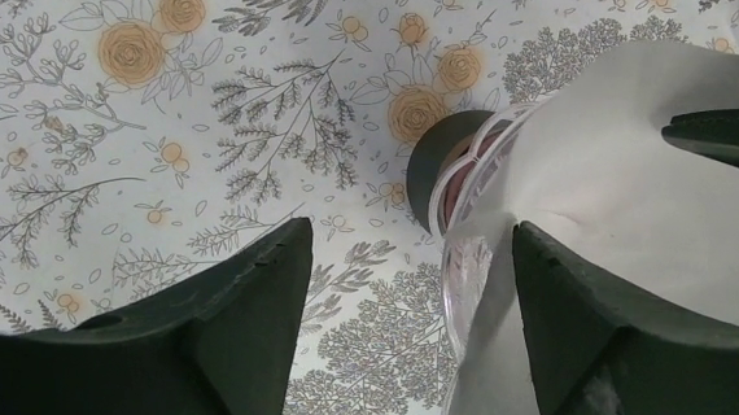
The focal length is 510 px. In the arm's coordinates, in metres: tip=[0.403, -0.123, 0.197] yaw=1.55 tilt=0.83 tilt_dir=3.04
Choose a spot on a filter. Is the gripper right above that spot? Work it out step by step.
Filter: at (648, 187)
Spot straight below the gripper: (389, 183)
Offset right in the image ~ 0.073 m
Offset up in the image ~ 0.014 m
Image right, in the arm's axes = (cos(yaw), sin(yaw)) = (cos(1.55), sin(1.55)) = (0.021, 1.000)
Image up, in the arm's axes = (-sin(yaw), cos(yaw)) = (-1.000, 0.021)
Move = offset right * image right + offset up * image up = 0.073 * (0.021, 1.000) + 0.014 * (-1.000, 0.021) = (-0.012, 0.073) m
Target = tip + move = (0.403, -0.123) + (-0.012, 0.073) = (0.391, -0.050) m
Length of the move = sqrt((-0.012)**2 + 0.073**2) = 0.074 m
Lined up (within 0.02 m)? 0.074 >= 0.02, so no
